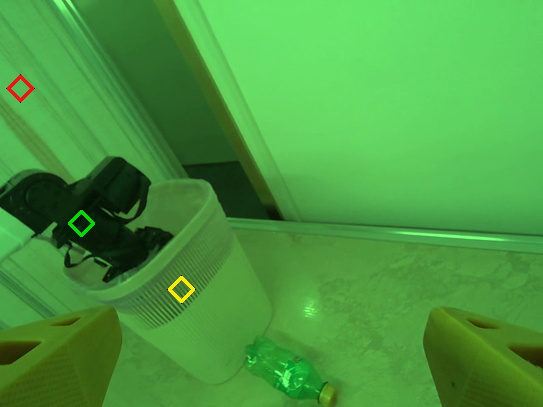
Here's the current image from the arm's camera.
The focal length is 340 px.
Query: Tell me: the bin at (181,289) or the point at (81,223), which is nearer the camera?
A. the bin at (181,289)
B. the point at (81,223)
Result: B
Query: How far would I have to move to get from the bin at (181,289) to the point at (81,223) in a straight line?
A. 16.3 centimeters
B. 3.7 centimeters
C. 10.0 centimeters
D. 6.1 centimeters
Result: A
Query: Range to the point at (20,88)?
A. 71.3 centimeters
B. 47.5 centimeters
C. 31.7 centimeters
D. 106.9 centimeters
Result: A
